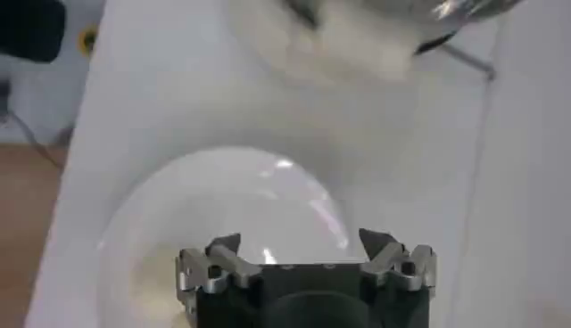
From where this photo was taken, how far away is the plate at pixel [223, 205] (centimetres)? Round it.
About 37 centimetres.
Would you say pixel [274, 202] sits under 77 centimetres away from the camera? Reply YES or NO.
YES
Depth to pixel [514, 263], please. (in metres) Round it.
About 0.52 metres.
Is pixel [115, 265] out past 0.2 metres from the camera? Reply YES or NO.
YES
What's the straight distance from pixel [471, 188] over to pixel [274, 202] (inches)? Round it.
Straight line: 14 inches.
